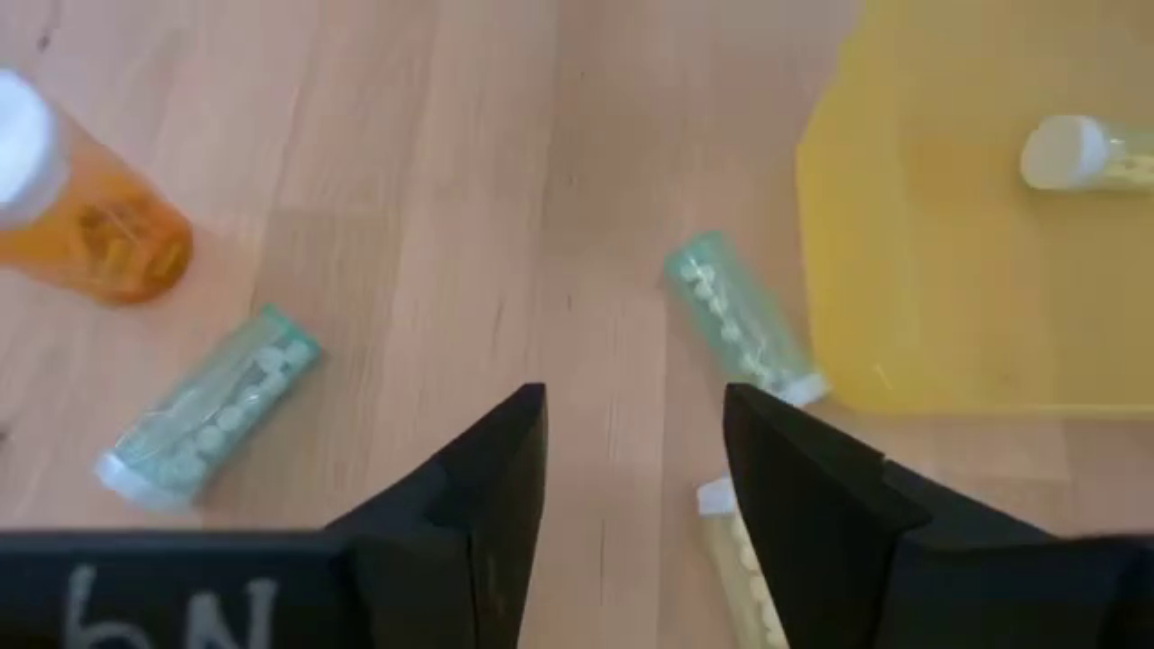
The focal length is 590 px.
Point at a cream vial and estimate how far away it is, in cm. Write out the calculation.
Pixel: (1082, 154)
Endpoints: (1086, 191), (1087, 117)
Apparent size = sqrt((1087 - 1086)**2 + (191 - 117)**2) = 74 px
Actual size ~ 2.7 cm
Depth = focal length * actual size / apparent size = 590 * 2.7 / 74 = 21.5 cm
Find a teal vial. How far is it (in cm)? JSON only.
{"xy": [738, 323], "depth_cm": 19.0}
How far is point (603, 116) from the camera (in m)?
0.220
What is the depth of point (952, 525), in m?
0.063
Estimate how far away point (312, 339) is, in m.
0.186
